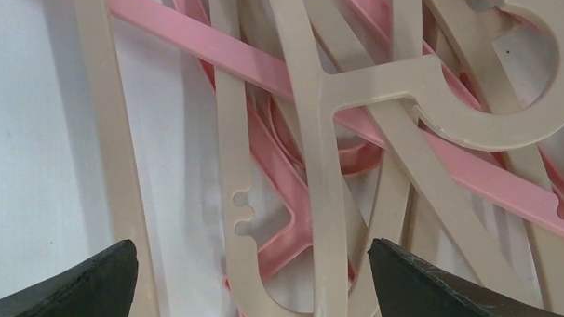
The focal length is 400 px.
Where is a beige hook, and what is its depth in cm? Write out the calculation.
Pixel: (126, 204)
Opposite edges: (108, 200), (139, 195)
Apparent span = √((139 − 108)² + (200 − 195)²) = 31 px
Physical span ≈ 1.6 cm
Depth = focal length × physical span / apparent span = 400 × 1.6 / 31 = 20.6 cm
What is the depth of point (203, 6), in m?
0.231
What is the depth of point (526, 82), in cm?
23.0
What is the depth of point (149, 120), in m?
0.231
